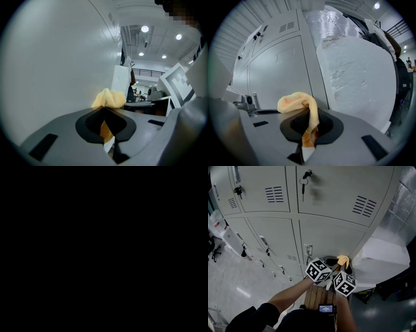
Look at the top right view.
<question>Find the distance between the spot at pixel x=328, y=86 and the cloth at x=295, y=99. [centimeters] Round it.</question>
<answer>About 7cm.</answer>
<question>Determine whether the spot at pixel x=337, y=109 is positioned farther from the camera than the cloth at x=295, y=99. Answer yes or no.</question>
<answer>No.</answer>
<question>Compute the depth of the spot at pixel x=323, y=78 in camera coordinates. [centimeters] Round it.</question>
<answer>About 11cm.</answer>
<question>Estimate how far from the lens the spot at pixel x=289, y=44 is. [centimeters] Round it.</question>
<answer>About 12cm.</answer>
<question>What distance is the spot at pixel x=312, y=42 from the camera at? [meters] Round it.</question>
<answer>About 0.12m.</answer>
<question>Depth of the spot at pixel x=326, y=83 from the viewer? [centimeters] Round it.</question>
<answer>About 10cm.</answer>
